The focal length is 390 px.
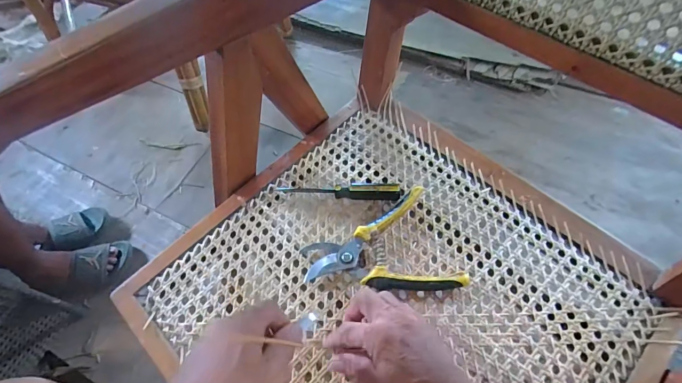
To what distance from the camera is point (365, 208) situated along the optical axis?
51.6 cm

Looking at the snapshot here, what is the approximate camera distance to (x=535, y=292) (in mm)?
449

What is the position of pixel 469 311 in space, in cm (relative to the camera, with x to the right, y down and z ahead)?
(14.5, 13.5, 44.0)

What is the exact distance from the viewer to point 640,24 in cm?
32.4

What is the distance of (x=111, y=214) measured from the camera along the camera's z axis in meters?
1.036

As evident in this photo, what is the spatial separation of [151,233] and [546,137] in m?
1.136

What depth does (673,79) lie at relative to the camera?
12.88 inches

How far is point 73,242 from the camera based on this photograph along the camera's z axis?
0.975 meters

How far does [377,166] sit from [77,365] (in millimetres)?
829

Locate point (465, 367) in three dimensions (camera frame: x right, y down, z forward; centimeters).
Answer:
(13.1, 18.5, 41.0)

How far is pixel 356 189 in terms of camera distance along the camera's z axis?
51.2 centimetres

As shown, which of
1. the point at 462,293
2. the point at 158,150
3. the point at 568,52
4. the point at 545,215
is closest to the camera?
the point at 568,52

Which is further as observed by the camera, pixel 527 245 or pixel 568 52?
pixel 527 245

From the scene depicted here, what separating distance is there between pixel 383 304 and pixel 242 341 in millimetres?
154

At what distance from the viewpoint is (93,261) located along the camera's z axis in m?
0.923

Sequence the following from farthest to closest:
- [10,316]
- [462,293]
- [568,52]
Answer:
[10,316], [462,293], [568,52]

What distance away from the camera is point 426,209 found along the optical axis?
511 mm

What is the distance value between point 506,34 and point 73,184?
45.98 inches

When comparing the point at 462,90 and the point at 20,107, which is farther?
the point at 462,90

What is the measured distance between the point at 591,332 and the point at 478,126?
2.697 feet

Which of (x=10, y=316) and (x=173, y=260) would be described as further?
(x=10, y=316)

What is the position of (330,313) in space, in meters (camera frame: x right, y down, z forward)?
(-0.013, 0.140, 0.447)

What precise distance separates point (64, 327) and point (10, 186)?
475 mm
